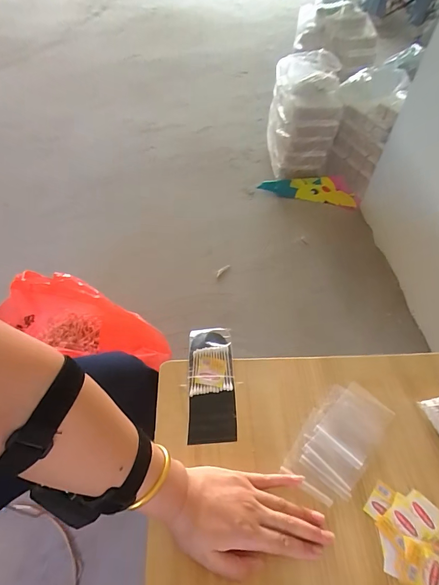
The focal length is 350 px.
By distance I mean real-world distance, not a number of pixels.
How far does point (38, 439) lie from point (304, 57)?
6.377ft

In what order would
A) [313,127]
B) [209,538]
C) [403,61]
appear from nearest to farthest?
[209,538]
[313,127]
[403,61]

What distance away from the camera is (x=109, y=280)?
1.329 meters

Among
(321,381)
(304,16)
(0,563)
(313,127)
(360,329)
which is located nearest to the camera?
(321,381)

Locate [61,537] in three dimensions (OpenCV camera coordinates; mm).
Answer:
(-355, 551, 785)

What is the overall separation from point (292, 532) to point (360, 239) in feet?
3.864

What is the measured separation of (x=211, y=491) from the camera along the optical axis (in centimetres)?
38.3

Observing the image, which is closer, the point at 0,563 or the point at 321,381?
the point at 321,381

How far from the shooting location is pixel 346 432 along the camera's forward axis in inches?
18.03

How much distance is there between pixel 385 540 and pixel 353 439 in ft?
0.353

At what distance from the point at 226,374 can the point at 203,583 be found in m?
0.236

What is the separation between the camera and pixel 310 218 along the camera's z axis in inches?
61.33

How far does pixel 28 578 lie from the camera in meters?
0.736

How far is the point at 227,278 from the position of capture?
131.1cm

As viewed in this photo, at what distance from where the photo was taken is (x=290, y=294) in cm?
124.1

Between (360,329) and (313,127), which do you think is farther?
(313,127)

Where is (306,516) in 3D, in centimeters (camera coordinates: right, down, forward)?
(9.6, 24.7, 38.5)

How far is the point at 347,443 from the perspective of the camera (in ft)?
1.475

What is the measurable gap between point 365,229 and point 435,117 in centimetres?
44.7

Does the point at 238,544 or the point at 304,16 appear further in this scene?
the point at 304,16

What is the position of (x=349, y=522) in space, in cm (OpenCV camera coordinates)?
(14.6, 25.8, 39.1)

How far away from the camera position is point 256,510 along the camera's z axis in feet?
1.218

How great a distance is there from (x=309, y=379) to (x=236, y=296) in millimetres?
746
